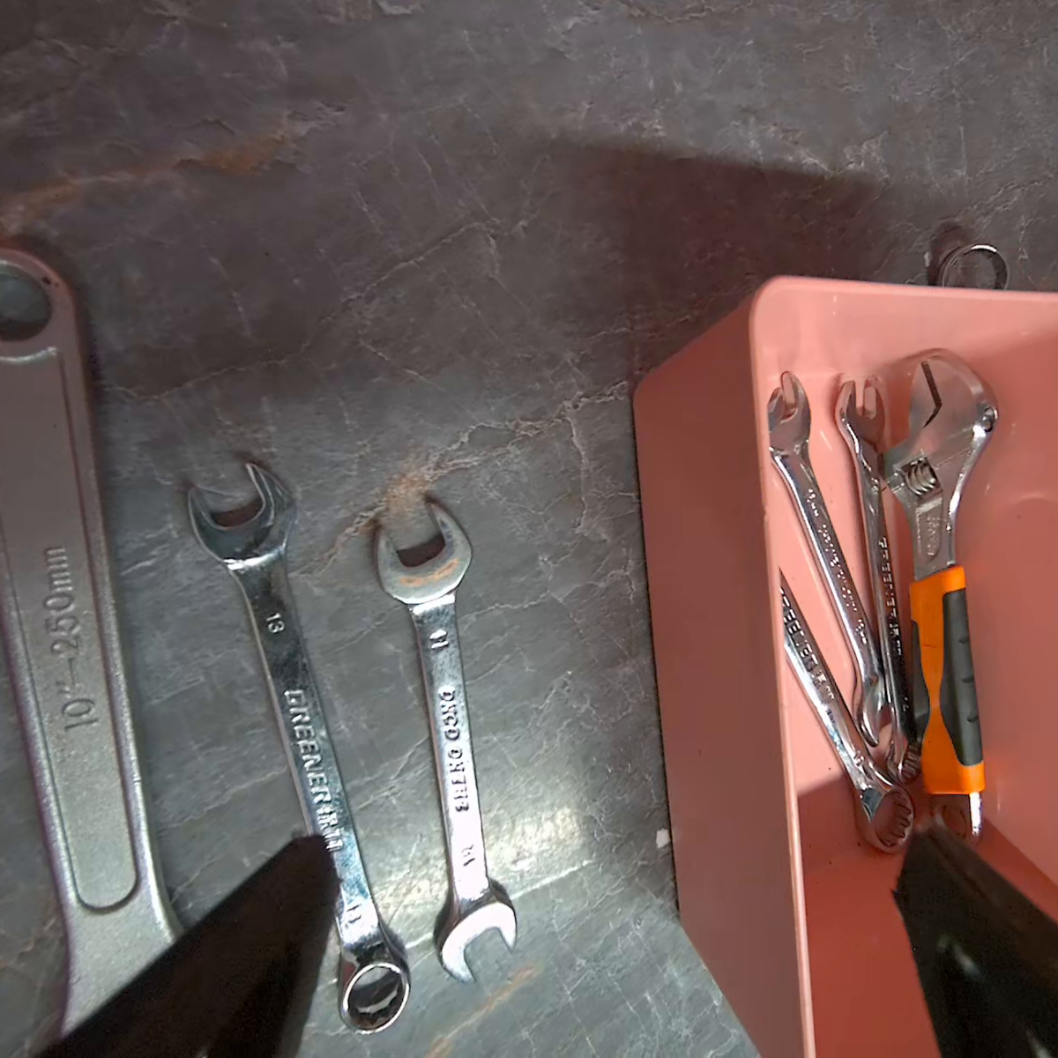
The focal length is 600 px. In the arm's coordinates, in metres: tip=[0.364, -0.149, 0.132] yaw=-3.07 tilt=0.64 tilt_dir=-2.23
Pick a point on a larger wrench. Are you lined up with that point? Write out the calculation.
Larger wrench: at (4, 310)
Where the gripper would land if it went straight down: (466, 683)
Offset right in the picture ≈ -0.114 m
Offset up in the picture ≈ 0.100 m
Picture right, in the arm's axes = (cos(yaw), sin(yaw)) = (cos(-3.07), sin(-3.07)) = (-0.997, -0.072)
Picture up, in the arm's axes = (-sin(yaw), cos(yaw)) = (0.072, -0.997)
Move = offset right × picture right + offset up × picture up = -0.114 × (-0.997, -0.072) + 0.100 × (0.072, -0.997) = (0.121, -0.091) m
Target = tip + move = (0.364, -0.149) + (0.121, -0.091) = (0.485, -0.240) m
Distance to move = √(0.121² + (-0.091)²) = 0.151 m
Lined up (within 0.02 m)? 0.151 ≥ 0.02, so no
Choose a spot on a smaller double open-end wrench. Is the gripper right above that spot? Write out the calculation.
Smaller double open-end wrench: at (786, 409)
Where the gripper would land if it went straight down: (466, 683)
Offset right in the picture ≈ 0.135 m
Offset up in the picture ≈ 0.095 m
Picture right, in the arm's axes = (cos(yaw), sin(yaw)) = (cos(-3.07), sin(-3.07)) = (-0.997, -0.072)
Picture up, in the arm's axes = (-sin(yaw), cos(yaw)) = (0.072, -0.997)
Move = offset right × picture right + offset up × picture up = 0.135 × (-0.997, -0.072) + 0.095 × (0.072, -0.997) = (-0.128, -0.104) m
Target = tip + move = (0.364, -0.149) + (-0.128, -0.104) = (0.236, -0.253) m
Distance to move = √((-0.128)² + (-0.104)²) = 0.165 m
Lined up (within 0.02 m)? 0.165 ≥ 0.02, so no
